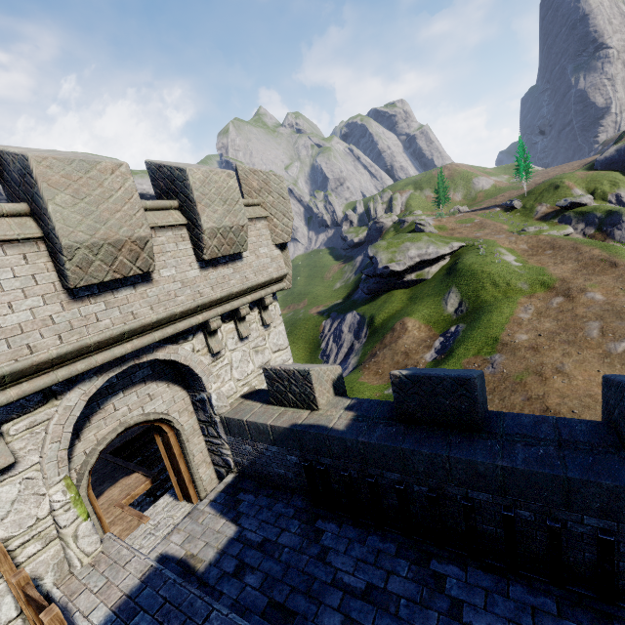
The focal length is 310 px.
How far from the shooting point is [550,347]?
24.8m

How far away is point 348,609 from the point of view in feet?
14.8

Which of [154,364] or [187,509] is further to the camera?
[187,509]

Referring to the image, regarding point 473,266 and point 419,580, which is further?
point 473,266

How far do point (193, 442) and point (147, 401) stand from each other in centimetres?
170

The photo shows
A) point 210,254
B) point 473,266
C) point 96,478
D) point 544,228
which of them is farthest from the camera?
point 544,228

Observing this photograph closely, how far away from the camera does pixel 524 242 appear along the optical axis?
42094 mm

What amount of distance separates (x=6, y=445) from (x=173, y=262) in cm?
375

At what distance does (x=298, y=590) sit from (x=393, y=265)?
140 ft

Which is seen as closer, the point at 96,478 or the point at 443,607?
the point at 443,607

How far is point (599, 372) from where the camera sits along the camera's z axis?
70.9 ft

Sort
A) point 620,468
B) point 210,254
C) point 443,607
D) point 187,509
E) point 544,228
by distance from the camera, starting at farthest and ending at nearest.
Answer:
point 544,228
point 187,509
point 210,254
point 443,607
point 620,468

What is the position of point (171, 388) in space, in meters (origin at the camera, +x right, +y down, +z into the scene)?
(-3.33, 1.79, 7.37)

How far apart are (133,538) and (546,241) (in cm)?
4994

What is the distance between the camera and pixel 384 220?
67938 mm

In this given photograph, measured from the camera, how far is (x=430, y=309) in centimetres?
3838

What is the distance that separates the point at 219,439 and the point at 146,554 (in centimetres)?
259

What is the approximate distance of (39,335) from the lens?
4453 millimetres

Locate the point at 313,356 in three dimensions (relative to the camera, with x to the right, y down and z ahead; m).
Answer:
(0.24, 7.36, 51.78)

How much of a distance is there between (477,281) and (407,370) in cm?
3546

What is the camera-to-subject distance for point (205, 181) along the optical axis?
6434mm

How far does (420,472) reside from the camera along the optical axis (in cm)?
500

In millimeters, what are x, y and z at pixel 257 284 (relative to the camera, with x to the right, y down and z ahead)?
(-1455, -734, 8242)
